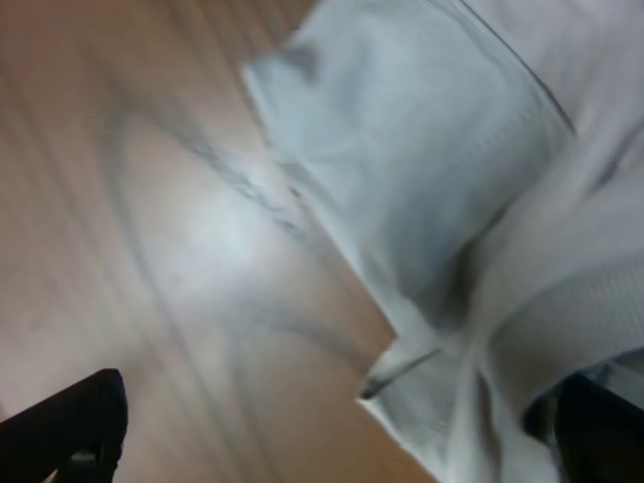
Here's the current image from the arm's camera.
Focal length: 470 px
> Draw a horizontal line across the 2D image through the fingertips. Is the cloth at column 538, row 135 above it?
Yes.
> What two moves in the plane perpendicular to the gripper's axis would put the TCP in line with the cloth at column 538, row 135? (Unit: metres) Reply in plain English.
Shift 0.057 meters to the right and 0.043 meters up.
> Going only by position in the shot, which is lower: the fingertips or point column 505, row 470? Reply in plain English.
Point column 505, row 470 is lower in the shot.
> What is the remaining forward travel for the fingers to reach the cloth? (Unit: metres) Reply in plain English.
About 0.063 meters along the axis.
